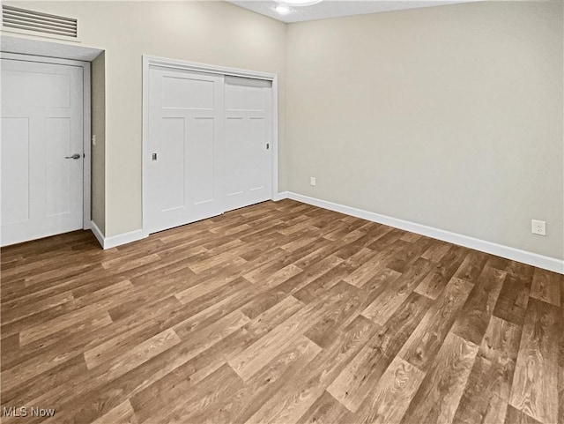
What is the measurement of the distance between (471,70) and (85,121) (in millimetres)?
4373

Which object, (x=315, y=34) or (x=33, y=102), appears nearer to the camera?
(x=33, y=102)

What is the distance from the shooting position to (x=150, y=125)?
3.63m

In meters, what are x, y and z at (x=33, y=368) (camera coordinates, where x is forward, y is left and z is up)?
(1.79, 1.41, -0.89)

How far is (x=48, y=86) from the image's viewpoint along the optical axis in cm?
345

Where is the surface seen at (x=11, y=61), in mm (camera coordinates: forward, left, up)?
(3178, 2721, 1513)

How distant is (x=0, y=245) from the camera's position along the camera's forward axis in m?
3.36

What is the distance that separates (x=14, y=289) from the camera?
8.51ft

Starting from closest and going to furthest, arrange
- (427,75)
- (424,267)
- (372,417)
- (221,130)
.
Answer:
1. (372,417)
2. (424,267)
3. (427,75)
4. (221,130)

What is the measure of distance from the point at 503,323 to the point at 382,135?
8.72ft

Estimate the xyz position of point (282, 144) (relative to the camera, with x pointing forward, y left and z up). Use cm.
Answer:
(535, -1, 115)

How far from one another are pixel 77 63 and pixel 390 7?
368 cm

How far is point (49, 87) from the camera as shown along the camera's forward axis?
11.3 feet

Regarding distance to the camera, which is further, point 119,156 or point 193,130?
point 193,130

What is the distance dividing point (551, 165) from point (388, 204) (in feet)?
5.72

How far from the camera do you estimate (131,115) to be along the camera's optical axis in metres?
3.42

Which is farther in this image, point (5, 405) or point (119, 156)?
point (119, 156)

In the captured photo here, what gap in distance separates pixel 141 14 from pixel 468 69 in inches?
137

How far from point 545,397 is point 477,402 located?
1.24ft

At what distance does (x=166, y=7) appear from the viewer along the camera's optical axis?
347 cm

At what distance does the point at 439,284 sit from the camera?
280 cm

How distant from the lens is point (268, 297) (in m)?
2.55

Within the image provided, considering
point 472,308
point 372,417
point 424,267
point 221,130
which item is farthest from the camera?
point 221,130
